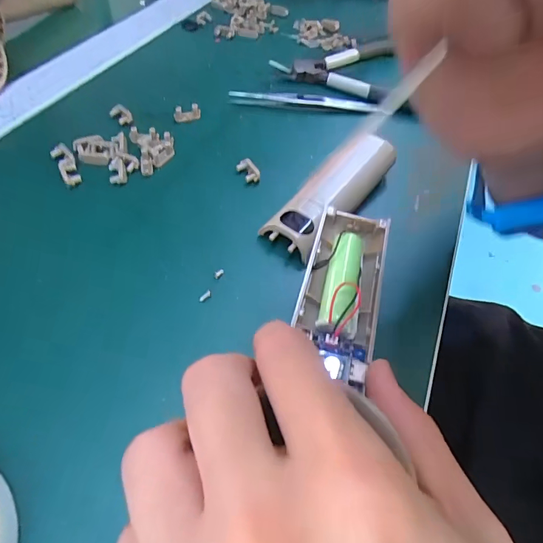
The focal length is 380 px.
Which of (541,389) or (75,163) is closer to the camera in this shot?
(75,163)

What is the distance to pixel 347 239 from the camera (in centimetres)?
17.8

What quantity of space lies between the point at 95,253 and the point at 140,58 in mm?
207

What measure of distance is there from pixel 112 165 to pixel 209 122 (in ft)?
0.27

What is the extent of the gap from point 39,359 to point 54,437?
3.9 centimetres

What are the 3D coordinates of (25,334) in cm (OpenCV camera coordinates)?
(-12.4, 3.2, 19.1)

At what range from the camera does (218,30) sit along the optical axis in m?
0.36

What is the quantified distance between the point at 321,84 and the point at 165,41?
15.4cm

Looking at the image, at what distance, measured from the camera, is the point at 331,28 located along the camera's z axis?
1.271 feet

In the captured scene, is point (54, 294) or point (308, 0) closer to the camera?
point (54, 294)

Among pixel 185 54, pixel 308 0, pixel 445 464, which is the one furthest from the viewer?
pixel 308 0

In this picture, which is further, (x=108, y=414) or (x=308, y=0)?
(x=308, y=0)

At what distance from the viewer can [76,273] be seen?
21.4 cm

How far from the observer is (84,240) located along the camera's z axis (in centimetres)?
22.2

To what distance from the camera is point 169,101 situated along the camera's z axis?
29.4cm

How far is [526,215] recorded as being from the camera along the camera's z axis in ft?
0.67

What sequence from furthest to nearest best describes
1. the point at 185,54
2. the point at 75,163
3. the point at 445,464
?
the point at 185,54, the point at 75,163, the point at 445,464

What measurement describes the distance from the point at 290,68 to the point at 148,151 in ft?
0.53

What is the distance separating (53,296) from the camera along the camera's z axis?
20.5 centimetres

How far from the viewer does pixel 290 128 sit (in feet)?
0.95

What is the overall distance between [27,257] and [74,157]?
0.07m

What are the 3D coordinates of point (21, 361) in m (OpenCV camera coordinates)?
(-0.121, 0.043, 0.184)

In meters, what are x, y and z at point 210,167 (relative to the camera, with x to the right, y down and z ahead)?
(-0.041, -0.070, 0.256)
